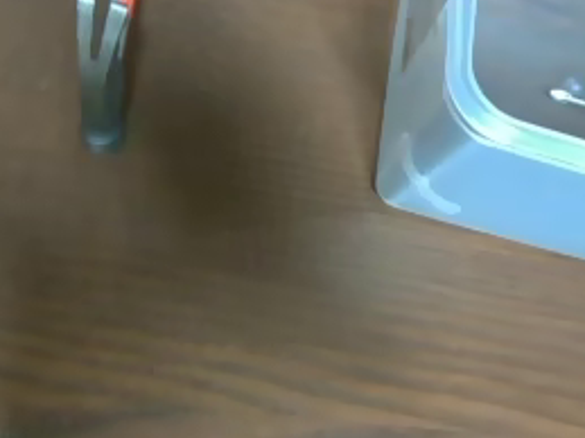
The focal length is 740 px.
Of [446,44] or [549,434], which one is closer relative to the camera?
[446,44]

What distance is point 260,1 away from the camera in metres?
0.32

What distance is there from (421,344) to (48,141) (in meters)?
0.16

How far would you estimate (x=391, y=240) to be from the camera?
297 millimetres

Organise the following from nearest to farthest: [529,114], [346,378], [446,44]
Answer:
[446,44] < [346,378] < [529,114]

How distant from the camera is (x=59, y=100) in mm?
281

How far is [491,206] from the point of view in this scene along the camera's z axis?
28.3 centimetres

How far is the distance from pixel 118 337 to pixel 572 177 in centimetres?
16.0

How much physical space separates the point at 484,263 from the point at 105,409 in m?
0.16

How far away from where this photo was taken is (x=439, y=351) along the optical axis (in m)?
0.29

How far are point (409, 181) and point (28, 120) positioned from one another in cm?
14.7

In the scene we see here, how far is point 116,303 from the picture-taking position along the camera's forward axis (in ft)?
0.86

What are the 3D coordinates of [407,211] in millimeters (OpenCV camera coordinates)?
(46, -3, 303)

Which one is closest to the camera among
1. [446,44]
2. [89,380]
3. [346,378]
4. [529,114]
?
[446,44]

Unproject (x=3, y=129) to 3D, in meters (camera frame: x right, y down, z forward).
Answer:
(-0.110, -0.034, 0.272)

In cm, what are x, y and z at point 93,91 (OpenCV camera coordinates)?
(-7.4, -4.7, 26.8)

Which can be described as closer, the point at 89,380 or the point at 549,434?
the point at 89,380

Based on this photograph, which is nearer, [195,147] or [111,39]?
[111,39]

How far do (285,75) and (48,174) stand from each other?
106mm

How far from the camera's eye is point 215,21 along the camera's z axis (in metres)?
0.31

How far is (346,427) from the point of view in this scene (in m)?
0.27

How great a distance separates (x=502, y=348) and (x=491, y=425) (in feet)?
0.10

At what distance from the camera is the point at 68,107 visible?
0.28 metres
